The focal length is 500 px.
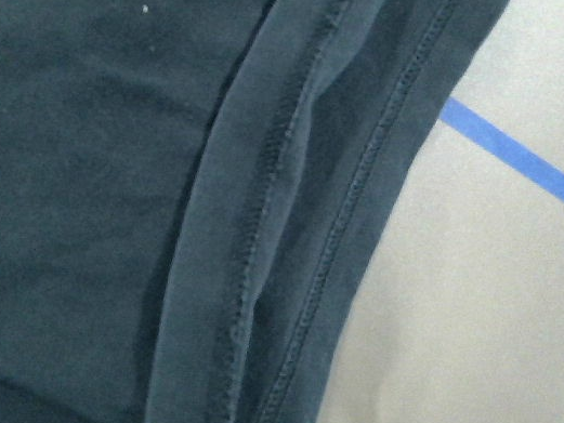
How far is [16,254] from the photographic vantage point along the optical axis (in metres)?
0.138

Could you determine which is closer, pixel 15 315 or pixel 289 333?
pixel 15 315

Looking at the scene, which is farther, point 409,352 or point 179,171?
point 409,352

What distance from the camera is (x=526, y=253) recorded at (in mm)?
200

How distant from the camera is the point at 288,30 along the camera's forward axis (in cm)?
16.4

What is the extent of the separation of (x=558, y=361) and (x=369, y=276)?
0.090 meters

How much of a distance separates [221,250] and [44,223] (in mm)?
51

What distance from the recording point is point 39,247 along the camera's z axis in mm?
140

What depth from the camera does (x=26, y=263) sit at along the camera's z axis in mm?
139

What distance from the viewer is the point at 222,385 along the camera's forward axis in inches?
5.87

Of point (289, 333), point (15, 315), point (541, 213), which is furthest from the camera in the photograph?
point (541, 213)

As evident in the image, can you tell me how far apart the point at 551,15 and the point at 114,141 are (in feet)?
0.594

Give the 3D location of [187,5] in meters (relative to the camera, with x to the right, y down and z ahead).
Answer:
(-0.030, -0.065, 0.158)

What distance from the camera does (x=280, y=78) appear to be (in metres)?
0.162

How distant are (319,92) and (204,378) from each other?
9.8 centimetres

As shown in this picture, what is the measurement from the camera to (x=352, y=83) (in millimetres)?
174

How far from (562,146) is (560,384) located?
0.095m

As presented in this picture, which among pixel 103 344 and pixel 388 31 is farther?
pixel 388 31

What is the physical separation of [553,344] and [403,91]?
0.385 ft

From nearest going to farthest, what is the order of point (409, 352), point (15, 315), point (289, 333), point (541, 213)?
point (15, 315)
point (289, 333)
point (409, 352)
point (541, 213)

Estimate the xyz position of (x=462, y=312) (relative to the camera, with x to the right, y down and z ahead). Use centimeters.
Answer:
(6.7, 3.8, 18.9)

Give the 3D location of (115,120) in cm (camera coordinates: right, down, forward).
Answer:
(-5.0, -2.7, 14.9)

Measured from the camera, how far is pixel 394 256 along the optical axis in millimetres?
182
